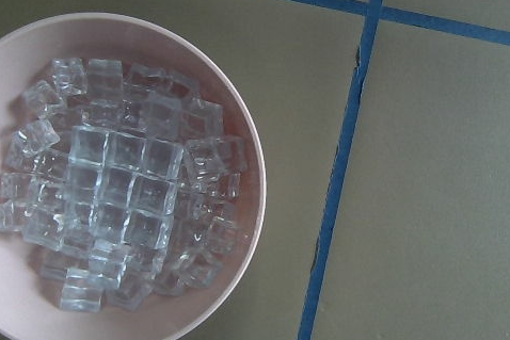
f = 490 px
Suppose the large pink bowl seen at 1,288 and a cup placed at the exact middle of the image trade positions. Which way does the large pink bowl seen at 1,288 travel, left or right? right
Relative to the ice seen at 40,97, is steering to the left a move away from or toward it? toward
